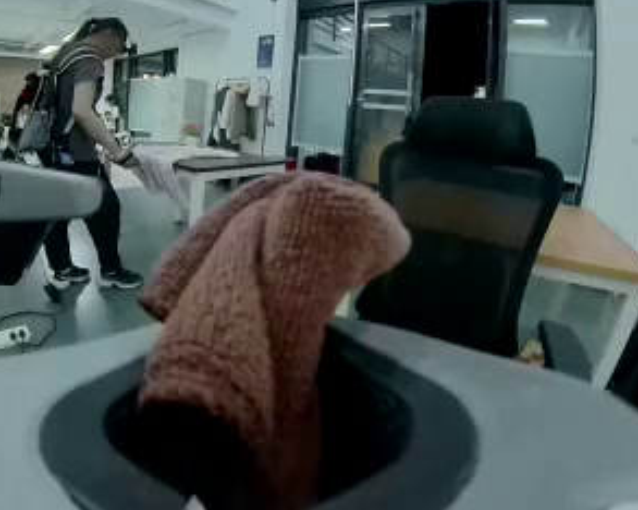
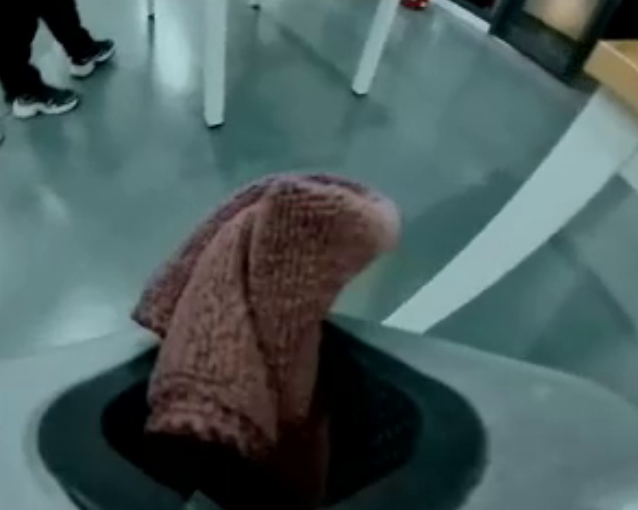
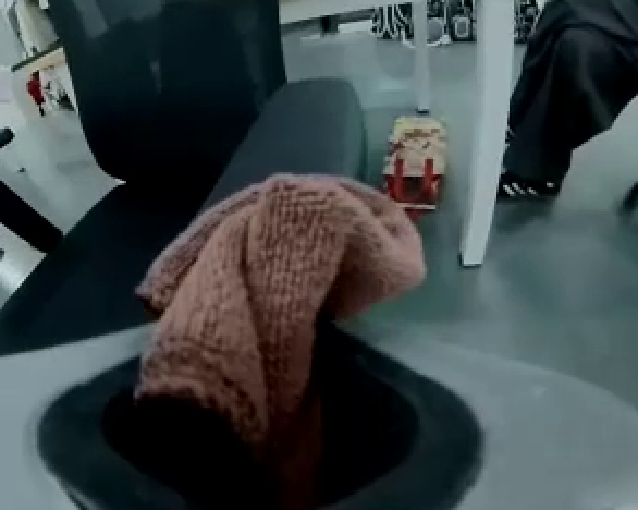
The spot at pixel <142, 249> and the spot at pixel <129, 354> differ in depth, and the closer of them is the spot at pixel <129, 354>.
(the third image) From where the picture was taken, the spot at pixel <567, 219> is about 91 centimeters away.
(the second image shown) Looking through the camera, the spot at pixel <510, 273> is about 101 centimeters away.
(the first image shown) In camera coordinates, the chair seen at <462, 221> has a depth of 89 centimeters.
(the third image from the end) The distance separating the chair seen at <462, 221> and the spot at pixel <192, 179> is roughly 119 centimeters.
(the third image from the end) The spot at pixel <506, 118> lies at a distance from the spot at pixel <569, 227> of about 61 centimeters.
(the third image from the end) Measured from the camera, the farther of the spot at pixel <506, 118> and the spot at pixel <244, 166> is the spot at pixel <244, 166>.
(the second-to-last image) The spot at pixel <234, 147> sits 102 centimeters from the camera.
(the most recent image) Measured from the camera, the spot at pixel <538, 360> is 72 centimeters away.
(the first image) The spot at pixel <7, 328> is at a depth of 115 centimeters.
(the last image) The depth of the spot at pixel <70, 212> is 136 centimeters.
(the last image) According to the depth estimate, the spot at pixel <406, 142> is 105 centimeters from the camera.
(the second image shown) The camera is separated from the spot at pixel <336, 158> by 110 centimeters.
